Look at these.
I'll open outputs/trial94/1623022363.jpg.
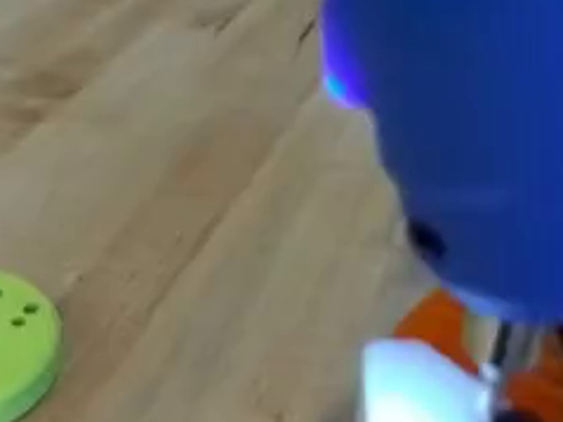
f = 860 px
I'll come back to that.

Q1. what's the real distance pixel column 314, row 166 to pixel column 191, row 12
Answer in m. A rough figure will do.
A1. 0.23 meters

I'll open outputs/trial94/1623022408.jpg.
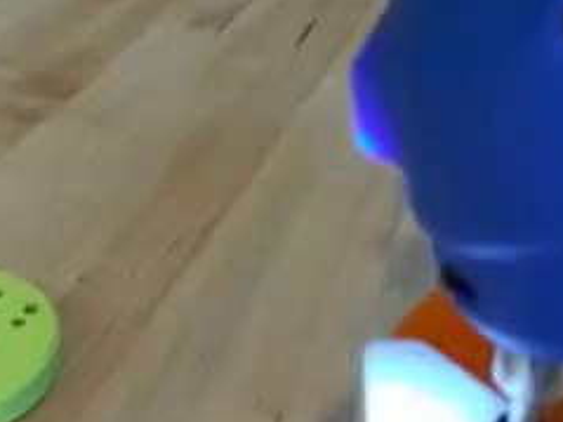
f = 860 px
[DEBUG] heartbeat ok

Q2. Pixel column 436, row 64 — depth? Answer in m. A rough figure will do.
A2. 0.10 meters

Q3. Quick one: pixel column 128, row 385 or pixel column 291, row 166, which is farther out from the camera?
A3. Pixel column 291, row 166

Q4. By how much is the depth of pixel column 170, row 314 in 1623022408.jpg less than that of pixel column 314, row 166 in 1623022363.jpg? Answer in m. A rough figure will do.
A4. 0.12 meters

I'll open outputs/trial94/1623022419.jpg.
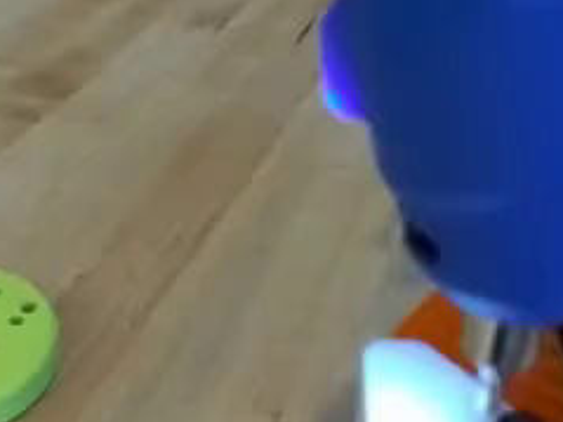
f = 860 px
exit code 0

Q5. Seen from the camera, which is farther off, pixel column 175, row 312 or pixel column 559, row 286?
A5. Pixel column 175, row 312

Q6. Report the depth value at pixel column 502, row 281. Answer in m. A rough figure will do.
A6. 0.09 meters

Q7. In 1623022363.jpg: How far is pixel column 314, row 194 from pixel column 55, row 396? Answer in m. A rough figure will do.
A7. 0.20 meters

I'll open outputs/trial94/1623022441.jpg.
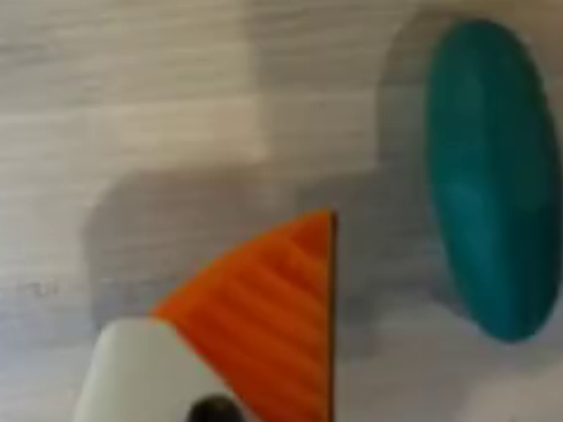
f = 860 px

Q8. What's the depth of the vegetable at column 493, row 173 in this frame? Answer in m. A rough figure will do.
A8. 0.20 meters

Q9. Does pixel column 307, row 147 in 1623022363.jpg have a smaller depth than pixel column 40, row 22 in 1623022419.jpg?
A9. Yes

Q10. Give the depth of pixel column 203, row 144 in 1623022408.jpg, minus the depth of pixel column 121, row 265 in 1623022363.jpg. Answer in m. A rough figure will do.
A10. 0.10 meters

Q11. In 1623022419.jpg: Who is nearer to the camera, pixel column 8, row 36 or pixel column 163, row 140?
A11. Pixel column 163, row 140

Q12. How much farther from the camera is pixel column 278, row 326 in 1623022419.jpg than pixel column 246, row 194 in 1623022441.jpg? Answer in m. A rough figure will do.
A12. 0.18 meters

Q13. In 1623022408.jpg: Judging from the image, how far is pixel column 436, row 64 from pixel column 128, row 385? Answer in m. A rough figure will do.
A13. 0.29 meters

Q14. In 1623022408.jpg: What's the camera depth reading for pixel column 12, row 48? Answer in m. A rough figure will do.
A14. 0.61 meters

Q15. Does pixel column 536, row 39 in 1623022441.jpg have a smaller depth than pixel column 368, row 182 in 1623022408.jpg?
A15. Yes

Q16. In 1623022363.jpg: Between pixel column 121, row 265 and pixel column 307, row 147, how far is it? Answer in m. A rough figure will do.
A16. 0.16 meters

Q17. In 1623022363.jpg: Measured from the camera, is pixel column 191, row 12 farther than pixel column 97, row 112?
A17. Yes

